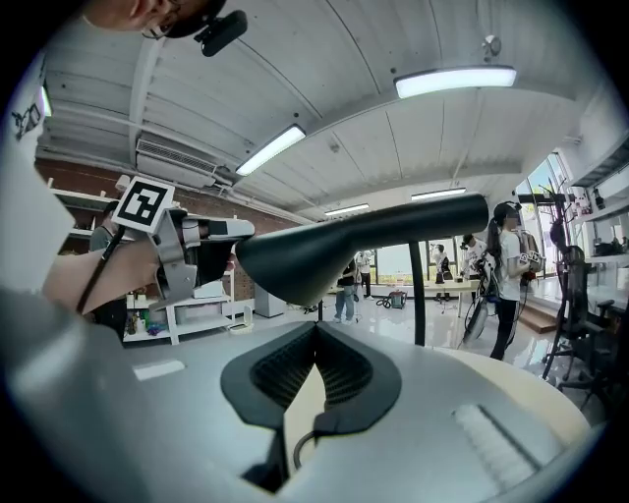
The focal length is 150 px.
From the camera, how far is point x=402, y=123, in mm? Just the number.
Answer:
1251
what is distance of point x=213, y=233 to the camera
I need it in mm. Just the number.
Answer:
148
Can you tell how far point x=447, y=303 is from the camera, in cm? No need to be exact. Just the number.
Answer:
265
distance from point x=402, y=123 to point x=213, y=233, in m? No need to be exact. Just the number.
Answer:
2.11
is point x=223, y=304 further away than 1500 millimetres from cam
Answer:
Yes.
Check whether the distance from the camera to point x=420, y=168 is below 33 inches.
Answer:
No.
